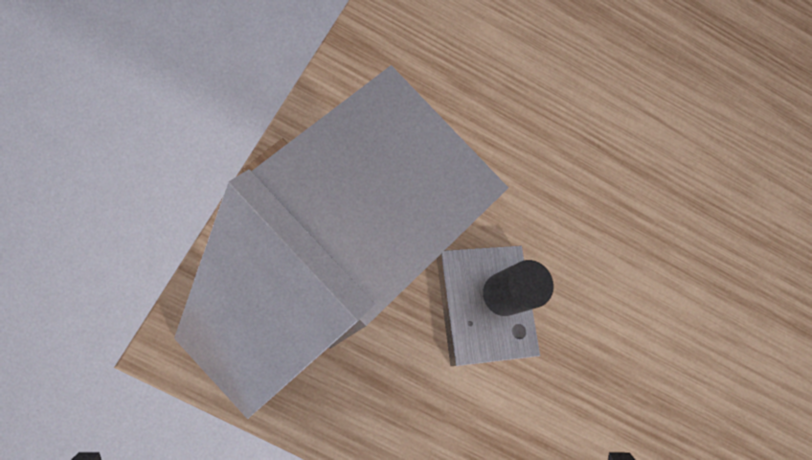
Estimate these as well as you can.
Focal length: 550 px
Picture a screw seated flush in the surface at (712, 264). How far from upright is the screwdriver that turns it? Approximately 0°
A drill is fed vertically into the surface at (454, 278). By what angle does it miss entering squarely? Approximately 0°
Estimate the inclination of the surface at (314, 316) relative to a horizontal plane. Approximately 71°
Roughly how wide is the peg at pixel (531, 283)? Approximately 4 cm
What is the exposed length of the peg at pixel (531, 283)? Approximately 5 cm
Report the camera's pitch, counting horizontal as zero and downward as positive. Approximately 70°
